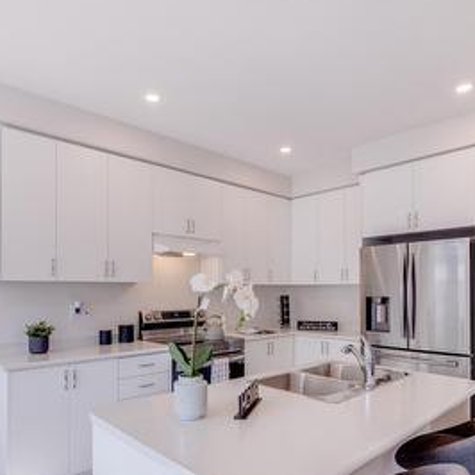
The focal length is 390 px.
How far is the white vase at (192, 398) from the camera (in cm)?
147.3
